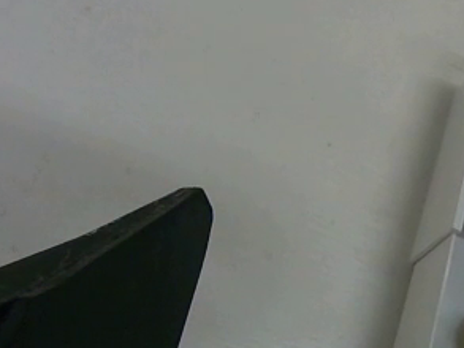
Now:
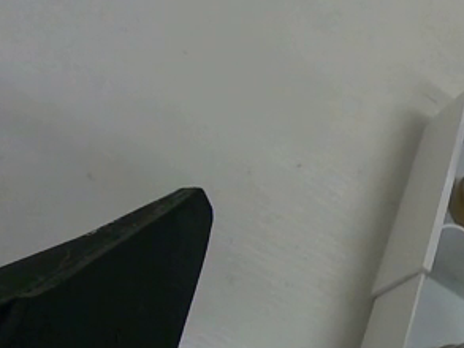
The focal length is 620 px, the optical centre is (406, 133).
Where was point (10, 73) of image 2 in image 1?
[48, 84]
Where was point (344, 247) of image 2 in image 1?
[380, 218]
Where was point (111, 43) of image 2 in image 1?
[139, 47]
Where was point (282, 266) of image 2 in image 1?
[319, 241]
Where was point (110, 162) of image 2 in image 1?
[146, 156]
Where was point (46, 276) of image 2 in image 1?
on the gripper
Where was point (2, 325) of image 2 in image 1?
on the gripper
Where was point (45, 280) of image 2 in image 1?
on the gripper
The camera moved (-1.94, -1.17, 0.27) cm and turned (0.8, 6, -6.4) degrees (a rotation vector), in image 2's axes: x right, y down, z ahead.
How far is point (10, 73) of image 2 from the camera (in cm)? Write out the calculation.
Same point in image 1: (48, 84)
Lens distortion: too large to triangulate
Depth ≈ 23.8 cm
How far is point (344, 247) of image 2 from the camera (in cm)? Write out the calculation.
Same point in image 1: (380, 218)
Lens distortion: small
Corrected for the turn = (380, 218) rotated by (-0.8, -6, 6.4) degrees = (304, 221)
Shift in x = 304 - 344 = -40 px
Pixels from centre = 304 - 406 = -102 px
Depth = (focal length · move right - pixels from centre · move ahead) / shift = (620 · (-1.94) - (-102) · 0.27) / (-40) = (-1202.8 - (-27.54)) / (-40) = -1175.26 / (-40) = 29.4 cm
